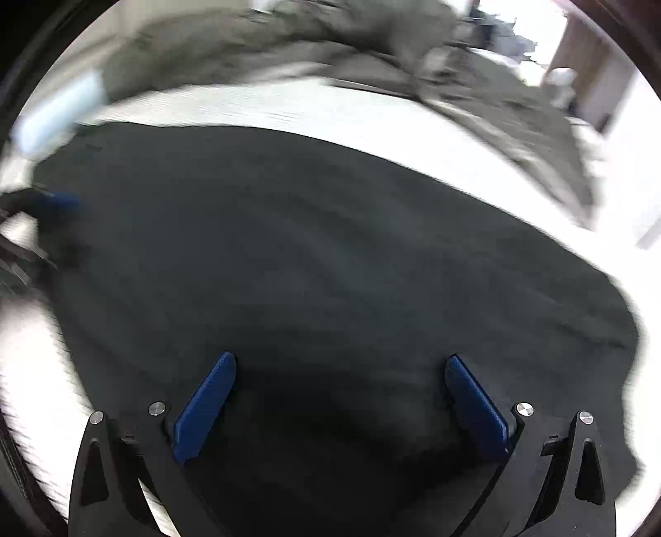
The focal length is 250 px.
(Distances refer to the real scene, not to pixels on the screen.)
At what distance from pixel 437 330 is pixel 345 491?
9.8 cm

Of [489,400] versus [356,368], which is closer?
[489,400]

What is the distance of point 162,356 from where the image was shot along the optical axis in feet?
0.347

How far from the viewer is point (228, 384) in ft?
0.326

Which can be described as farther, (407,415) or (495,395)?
(407,415)

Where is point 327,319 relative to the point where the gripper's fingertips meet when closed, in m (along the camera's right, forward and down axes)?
(-0.005, 0.000, -0.017)

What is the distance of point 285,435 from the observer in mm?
98

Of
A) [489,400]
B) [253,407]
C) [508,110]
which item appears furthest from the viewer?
[508,110]

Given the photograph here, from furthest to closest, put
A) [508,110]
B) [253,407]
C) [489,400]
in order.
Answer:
[508,110] → [253,407] → [489,400]

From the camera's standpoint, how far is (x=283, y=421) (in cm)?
10.1

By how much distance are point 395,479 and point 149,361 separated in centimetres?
13.7

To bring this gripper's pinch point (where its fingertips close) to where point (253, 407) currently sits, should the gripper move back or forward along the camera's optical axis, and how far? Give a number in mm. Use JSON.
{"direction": "back", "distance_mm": 26}

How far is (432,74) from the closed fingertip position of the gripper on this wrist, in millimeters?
588

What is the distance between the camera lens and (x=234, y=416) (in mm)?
99

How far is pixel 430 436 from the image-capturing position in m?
0.101

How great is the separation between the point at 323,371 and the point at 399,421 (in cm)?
4.5

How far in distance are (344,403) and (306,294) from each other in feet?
0.197

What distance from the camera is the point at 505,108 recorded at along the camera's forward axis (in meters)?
0.342

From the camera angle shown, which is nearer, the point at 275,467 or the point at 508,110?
the point at 275,467

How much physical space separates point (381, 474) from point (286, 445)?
0.046 metres

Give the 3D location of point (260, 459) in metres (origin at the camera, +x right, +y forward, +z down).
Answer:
(-0.033, 0.090, 0.080)

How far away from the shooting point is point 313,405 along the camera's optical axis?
0.107m

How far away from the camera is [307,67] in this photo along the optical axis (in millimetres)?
397

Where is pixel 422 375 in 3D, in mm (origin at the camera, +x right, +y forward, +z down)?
(45, 118, 48)

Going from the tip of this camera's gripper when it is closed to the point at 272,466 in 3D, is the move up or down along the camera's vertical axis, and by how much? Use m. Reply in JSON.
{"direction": "down", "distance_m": 0.047}

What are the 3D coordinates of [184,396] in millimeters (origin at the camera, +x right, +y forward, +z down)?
(-53, 71, 41)

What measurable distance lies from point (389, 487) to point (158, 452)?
0.098 m
